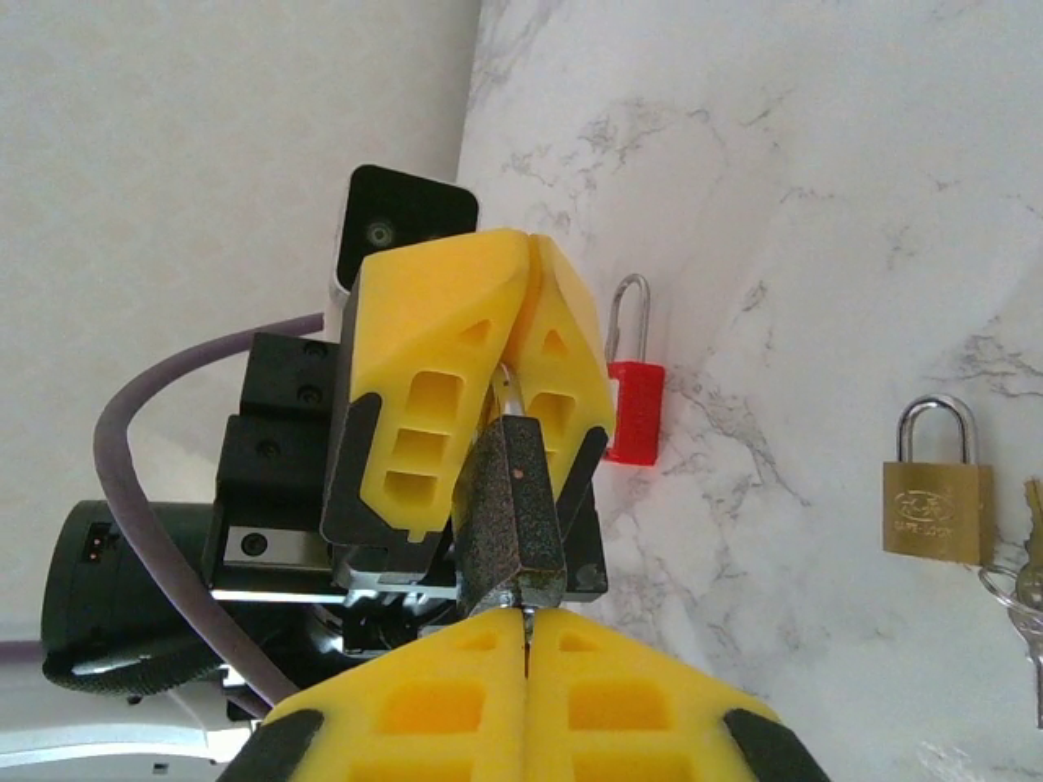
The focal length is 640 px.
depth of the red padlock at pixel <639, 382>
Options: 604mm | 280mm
280mm
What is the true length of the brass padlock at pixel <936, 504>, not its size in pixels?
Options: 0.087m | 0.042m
0.042m
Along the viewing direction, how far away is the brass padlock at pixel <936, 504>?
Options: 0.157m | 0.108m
0.157m
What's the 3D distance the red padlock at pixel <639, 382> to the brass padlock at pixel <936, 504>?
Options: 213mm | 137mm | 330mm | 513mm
137mm
